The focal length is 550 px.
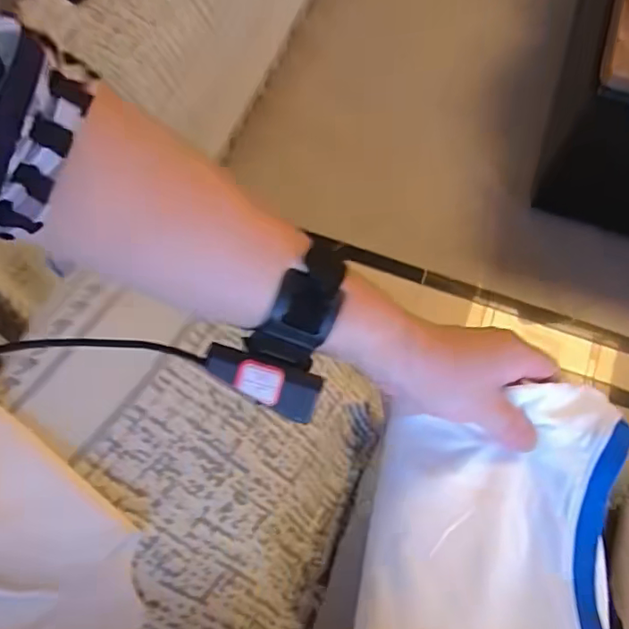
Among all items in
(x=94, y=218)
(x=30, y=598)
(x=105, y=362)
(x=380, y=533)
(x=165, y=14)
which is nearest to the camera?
(x=94, y=218)

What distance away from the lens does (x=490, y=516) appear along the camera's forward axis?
327 mm

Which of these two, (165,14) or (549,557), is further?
(165,14)

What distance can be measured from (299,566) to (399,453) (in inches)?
12.63

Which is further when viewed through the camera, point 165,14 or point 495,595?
point 165,14

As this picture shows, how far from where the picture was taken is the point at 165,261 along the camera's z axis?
0.304m

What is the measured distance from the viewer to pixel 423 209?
1335mm

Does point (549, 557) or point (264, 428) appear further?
point (264, 428)

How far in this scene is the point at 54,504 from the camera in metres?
0.503

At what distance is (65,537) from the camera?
49.8cm

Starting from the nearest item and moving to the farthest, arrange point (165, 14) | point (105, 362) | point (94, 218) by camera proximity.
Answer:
point (94, 218), point (105, 362), point (165, 14)

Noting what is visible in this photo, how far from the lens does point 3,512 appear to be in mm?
492

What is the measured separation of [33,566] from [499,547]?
408 mm

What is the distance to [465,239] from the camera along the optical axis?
134.4cm

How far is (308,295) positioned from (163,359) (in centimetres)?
31.1

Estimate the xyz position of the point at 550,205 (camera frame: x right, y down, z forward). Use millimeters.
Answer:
(577, -257, 1309)

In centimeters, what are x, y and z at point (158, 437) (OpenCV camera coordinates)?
(-15.1, 12.5, 54.4)

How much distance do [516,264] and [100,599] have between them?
1.154 m

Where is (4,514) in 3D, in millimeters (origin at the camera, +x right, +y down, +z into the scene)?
(-272, 180, 492)

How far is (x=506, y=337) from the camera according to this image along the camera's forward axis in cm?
33.8

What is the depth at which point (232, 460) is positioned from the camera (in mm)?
552

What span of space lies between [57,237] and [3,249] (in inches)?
23.50

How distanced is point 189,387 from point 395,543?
29.7cm
